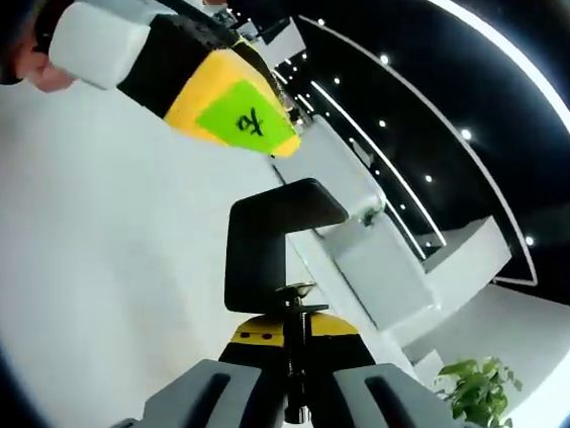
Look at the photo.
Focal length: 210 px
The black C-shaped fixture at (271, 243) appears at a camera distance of 12 centimeters.
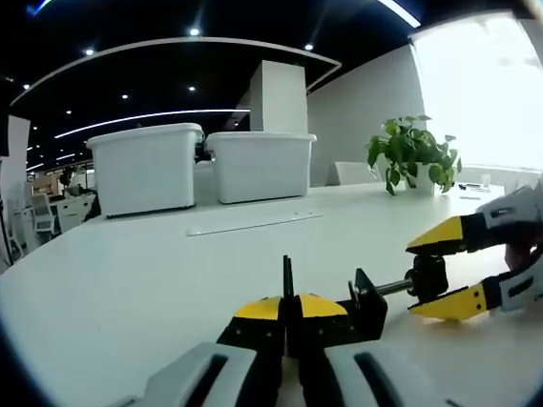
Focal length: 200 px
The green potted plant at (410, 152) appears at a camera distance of 59 centimeters.
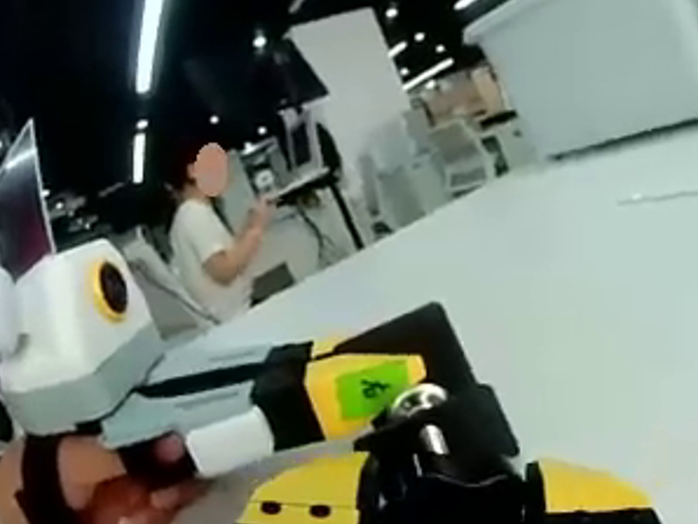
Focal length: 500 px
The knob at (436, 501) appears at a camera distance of 10 centimeters.
